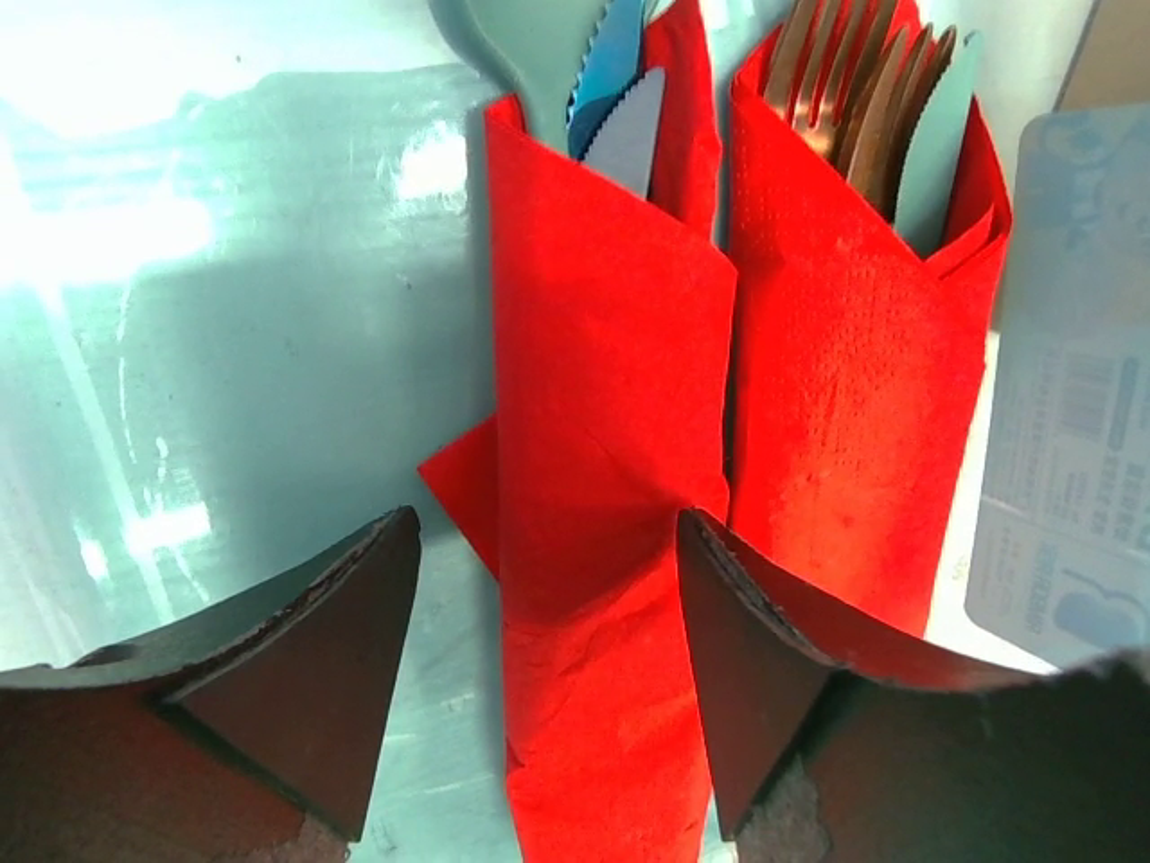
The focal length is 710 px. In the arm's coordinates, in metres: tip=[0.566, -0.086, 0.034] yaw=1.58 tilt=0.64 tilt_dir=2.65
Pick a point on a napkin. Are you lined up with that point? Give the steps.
Napkin: pixel (859, 337)
Where the gripper would land if lowered straight down: (547, 520)
Gap right in the picture ≈ 0.060 m
Gap up in the picture ≈ 0.038 m
Picture right, in the arm's axes = (cos(yaw), sin(yaw)) = (cos(1.58), sin(1.58)) = (-0.009, 1.000)
Picture up, in the arm's axes = (-sin(yaw), cos(yaw)) = (-1.000, -0.009)
Move = gap right × picture right + gap up × picture up = 0.060 × (-0.009, 1.000) + 0.038 × (-1.000, -0.009) = (-0.039, 0.060) m
New position = tip + move = (0.566, -0.086) + (-0.039, 0.060) = (0.527, -0.026) m
Length of the move = √((-0.039)² + 0.060²) = 0.072 m
Lined up (within 0.02 m)? 0.072 ≥ 0.02, so no
